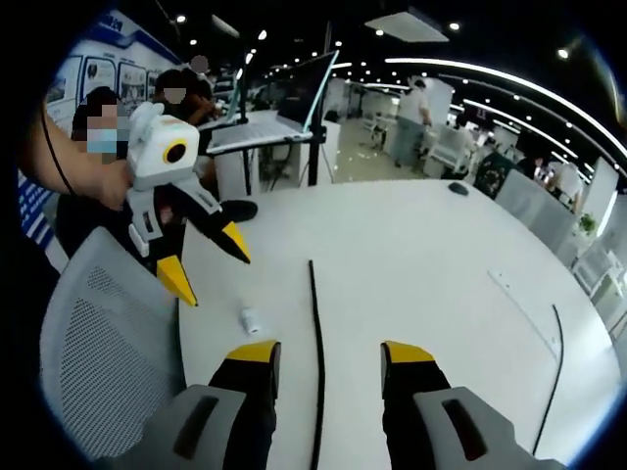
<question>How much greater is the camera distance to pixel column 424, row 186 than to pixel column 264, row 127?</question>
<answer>0.154 m</answer>
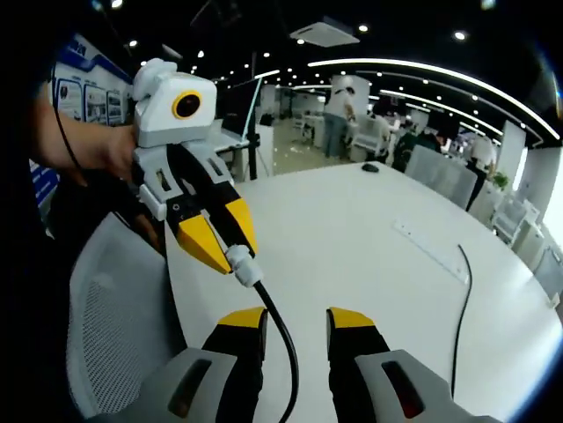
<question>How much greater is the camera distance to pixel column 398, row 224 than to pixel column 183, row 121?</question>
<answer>0.387 m</answer>
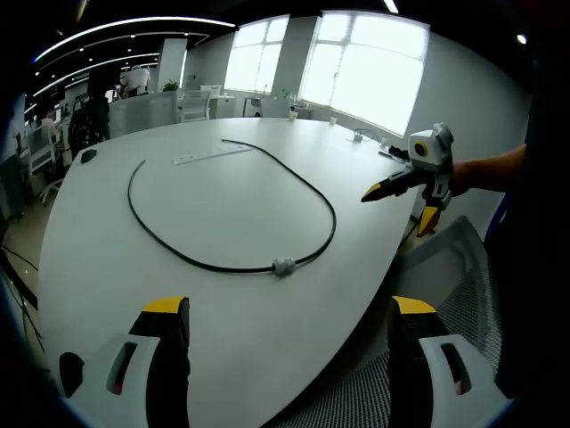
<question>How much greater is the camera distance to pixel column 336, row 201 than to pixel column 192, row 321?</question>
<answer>0.294 m</answer>
